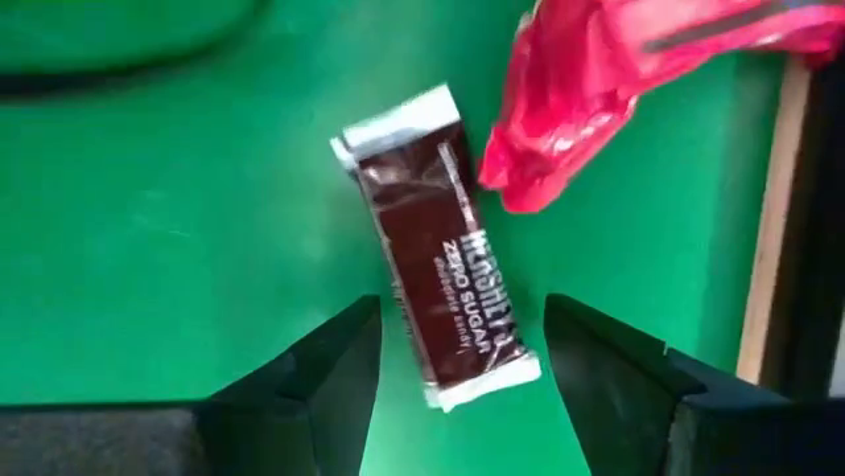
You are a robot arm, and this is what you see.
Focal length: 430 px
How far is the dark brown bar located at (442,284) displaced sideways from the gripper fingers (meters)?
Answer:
left 0.007
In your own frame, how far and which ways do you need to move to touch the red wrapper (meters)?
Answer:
right 0.023, up 0.053 and back 0.009
